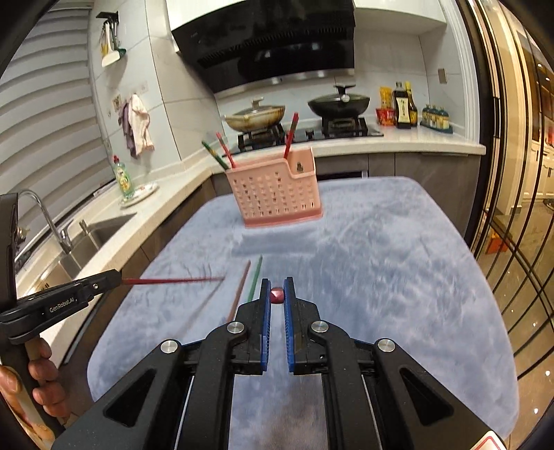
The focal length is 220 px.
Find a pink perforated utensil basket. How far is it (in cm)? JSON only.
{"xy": [274, 189], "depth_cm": 43.6}
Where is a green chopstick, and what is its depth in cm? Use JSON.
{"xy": [212, 152], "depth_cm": 39.4}
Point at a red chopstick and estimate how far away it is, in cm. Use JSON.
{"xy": [295, 117], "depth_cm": 39.8}
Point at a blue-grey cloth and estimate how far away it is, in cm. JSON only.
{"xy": [383, 266], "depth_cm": 30.7}
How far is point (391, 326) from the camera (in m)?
0.22
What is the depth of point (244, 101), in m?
1.21
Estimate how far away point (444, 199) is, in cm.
80.4
